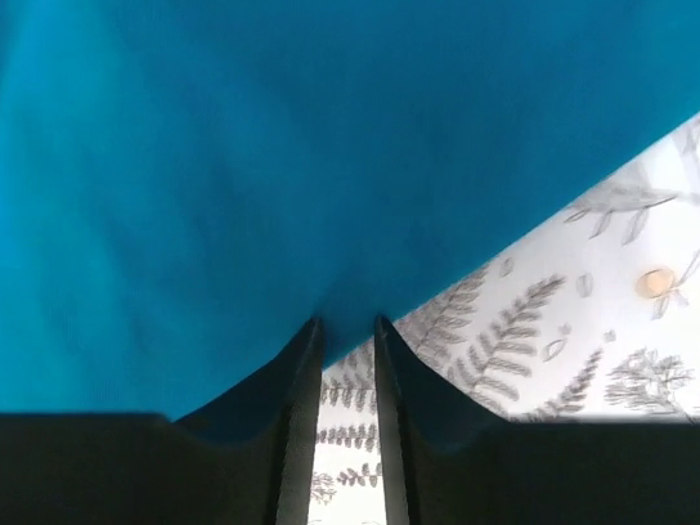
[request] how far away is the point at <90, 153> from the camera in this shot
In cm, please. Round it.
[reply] approximately 13cm
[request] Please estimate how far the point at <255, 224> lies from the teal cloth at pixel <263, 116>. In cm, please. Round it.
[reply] approximately 3cm
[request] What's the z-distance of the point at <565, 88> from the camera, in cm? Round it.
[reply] approximately 12cm
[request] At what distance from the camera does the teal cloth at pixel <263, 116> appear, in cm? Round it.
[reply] approximately 13cm
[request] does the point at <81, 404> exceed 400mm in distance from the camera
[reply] no
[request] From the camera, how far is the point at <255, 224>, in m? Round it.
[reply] approximately 0.14m
